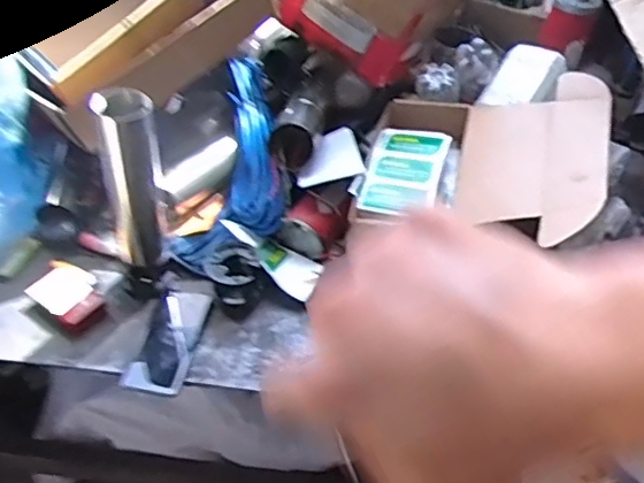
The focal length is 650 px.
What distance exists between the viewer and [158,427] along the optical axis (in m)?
1.199

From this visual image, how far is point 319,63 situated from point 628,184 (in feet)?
2.073

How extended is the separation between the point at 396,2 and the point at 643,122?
1.453 feet

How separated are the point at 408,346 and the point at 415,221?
0.148 ft

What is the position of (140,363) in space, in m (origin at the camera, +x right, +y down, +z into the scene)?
(-0.235, 0.159, 0.845)

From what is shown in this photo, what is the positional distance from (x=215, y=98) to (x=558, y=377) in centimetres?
101.9

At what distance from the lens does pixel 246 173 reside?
100.0 cm

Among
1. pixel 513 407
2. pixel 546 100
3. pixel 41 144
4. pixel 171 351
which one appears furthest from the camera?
pixel 41 144

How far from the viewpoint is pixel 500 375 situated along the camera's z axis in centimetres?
18.8

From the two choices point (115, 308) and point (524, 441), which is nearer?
point (524, 441)

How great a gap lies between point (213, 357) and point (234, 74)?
476 mm

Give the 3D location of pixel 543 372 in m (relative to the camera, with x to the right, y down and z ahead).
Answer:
(0.063, 0.037, 0.184)

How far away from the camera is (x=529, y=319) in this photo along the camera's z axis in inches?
7.53

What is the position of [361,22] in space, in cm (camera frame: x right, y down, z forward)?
(6.4, -35.2, 104.5)

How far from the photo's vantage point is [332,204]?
0.948 metres

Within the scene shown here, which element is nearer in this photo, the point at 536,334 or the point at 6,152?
the point at 536,334

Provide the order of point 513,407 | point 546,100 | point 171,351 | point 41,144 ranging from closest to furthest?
point 513,407 → point 171,351 → point 546,100 → point 41,144

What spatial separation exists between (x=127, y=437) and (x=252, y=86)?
0.676m

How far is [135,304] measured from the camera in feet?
3.079

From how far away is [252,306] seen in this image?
3.058 ft

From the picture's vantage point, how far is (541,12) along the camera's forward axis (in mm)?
1144

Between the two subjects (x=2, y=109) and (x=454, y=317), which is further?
(x=2, y=109)

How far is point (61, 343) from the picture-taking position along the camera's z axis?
85.3 cm
